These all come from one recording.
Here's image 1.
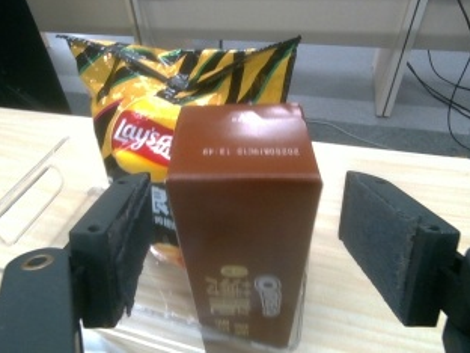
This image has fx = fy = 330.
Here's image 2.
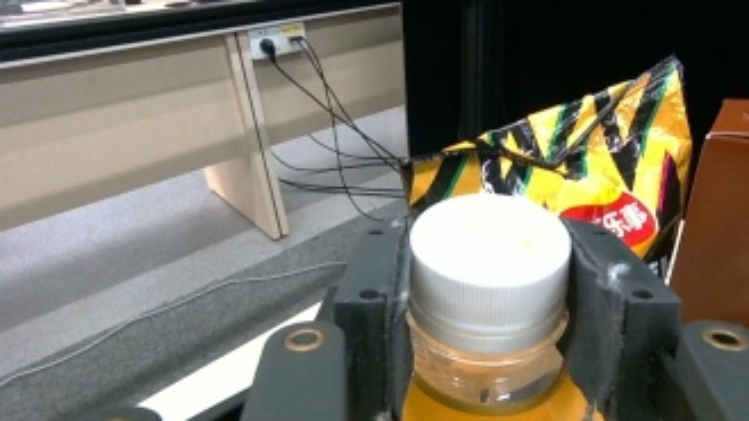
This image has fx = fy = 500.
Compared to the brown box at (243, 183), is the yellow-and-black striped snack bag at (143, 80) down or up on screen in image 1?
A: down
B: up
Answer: B
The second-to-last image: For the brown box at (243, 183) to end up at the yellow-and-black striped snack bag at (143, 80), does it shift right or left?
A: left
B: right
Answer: A
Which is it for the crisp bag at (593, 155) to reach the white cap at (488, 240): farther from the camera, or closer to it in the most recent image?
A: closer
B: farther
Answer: A
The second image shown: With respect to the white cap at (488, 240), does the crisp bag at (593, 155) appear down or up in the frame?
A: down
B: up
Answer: B
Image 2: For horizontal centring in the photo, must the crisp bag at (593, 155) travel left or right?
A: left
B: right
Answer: A
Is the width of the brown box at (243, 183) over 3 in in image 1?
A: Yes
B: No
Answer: B
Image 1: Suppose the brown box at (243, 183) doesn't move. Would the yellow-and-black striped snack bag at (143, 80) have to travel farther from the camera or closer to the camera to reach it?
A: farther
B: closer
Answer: B
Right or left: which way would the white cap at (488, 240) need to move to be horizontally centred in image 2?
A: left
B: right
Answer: A
